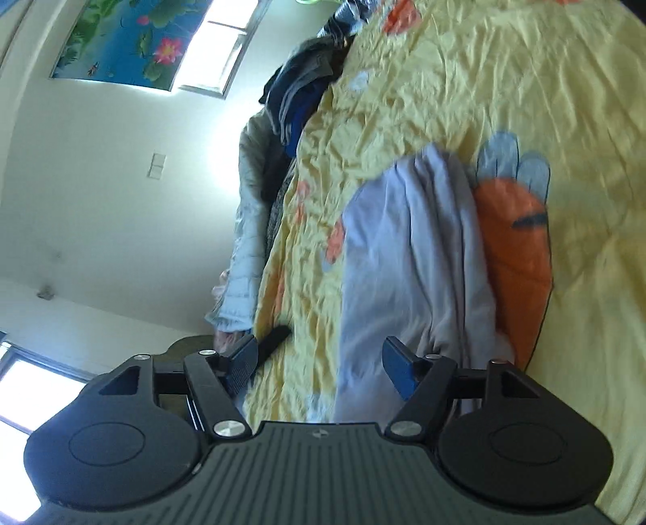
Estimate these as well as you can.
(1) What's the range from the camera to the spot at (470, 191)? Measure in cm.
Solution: Somewhere near 19.2 cm.
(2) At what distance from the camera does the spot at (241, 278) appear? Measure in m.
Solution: Maybe 1.018 m.
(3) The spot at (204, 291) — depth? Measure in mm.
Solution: Roughly 2136 mm from the viewpoint.
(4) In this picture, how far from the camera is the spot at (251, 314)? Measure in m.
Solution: I'd say 0.910 m.
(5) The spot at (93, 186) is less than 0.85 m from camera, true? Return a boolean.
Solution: false
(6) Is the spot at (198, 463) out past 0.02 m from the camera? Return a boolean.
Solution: true
